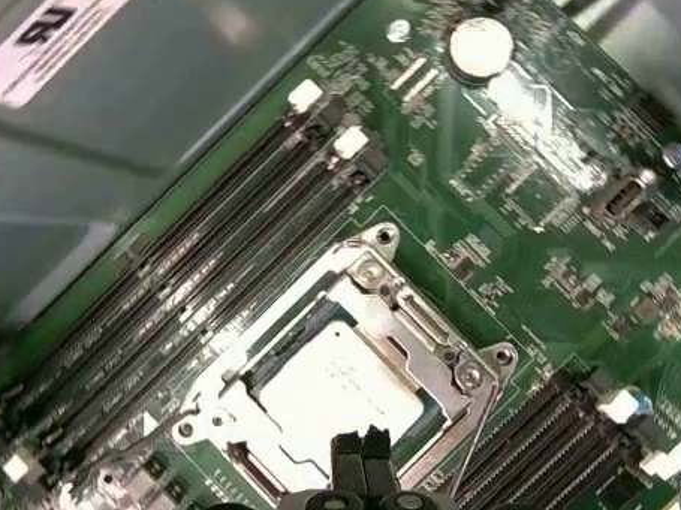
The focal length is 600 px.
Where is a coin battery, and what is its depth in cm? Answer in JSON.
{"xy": [481, 50], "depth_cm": 19.4}
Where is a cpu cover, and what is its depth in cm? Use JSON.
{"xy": [415, 325], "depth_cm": 19.2}
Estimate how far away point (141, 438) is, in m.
0.20
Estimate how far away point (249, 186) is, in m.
0.20
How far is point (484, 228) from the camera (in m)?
0.20
